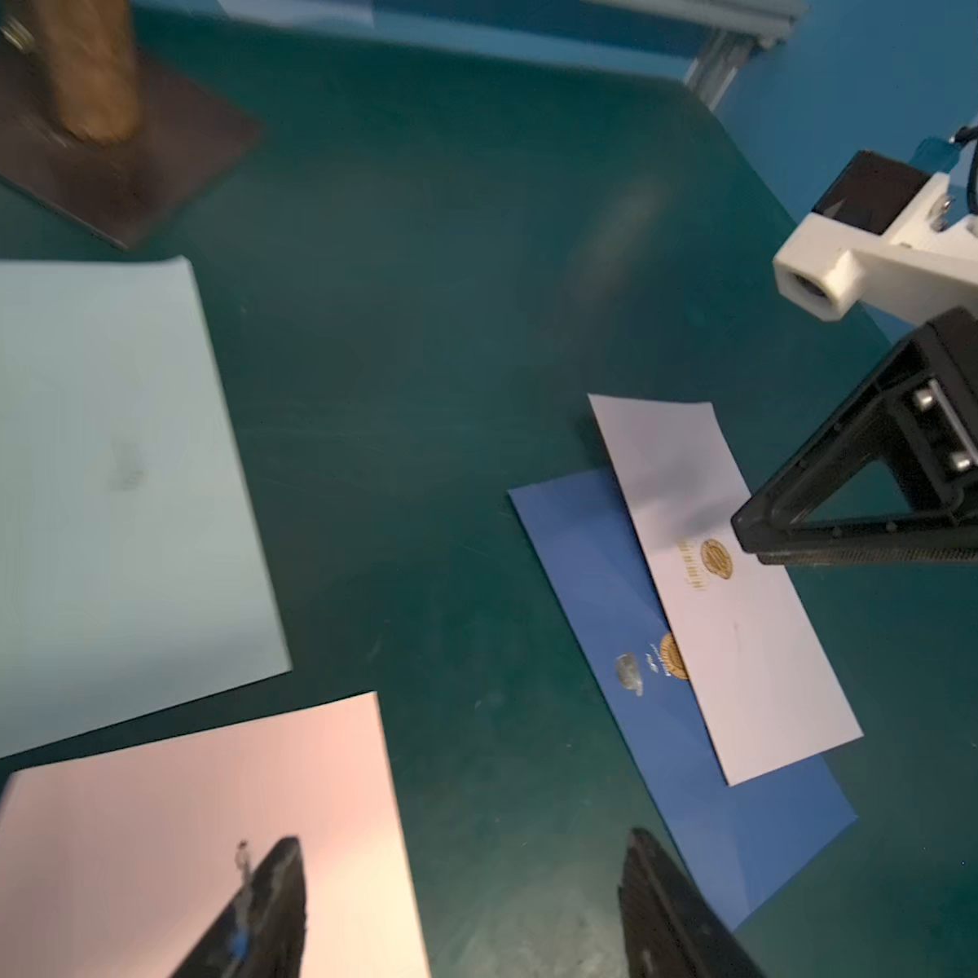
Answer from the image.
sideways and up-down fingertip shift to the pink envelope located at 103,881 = left: 120 mm, down: 90 mm
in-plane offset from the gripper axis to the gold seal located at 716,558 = right: 150 mm, down: 72 mm
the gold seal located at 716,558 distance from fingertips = 277 mm
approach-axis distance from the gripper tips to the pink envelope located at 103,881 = 51 mm
